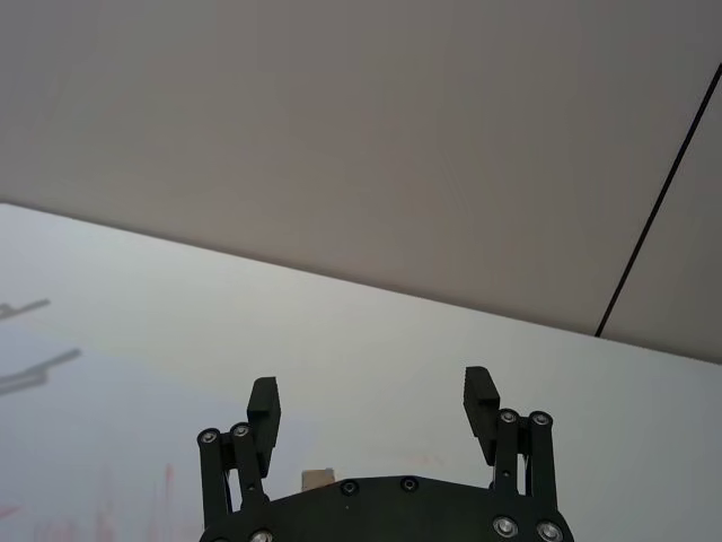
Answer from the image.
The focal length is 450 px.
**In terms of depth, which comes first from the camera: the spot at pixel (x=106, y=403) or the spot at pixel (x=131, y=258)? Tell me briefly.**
Going with the spot at pixel (x=106, y=403).

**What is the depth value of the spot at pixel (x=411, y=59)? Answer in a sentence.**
That's 0.351 m.

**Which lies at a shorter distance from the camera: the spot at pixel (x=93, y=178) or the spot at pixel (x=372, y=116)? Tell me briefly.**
the spot at pixel (x=372, y=116)

